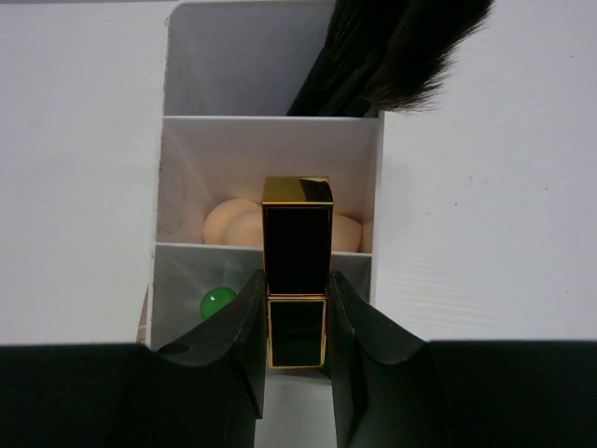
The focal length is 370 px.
- Now find how far the black-and-gold case located at x=297, y=246 is from point x=215, y=170. Round it.
- 9 cm
- What is the Euclidean distance between point x=259, y=220 and point x=58, y=139? Round it.
- 24 cm
- i need the depth for the black-and-gold case located at x=297, y=246
Round it.
- 12 cm
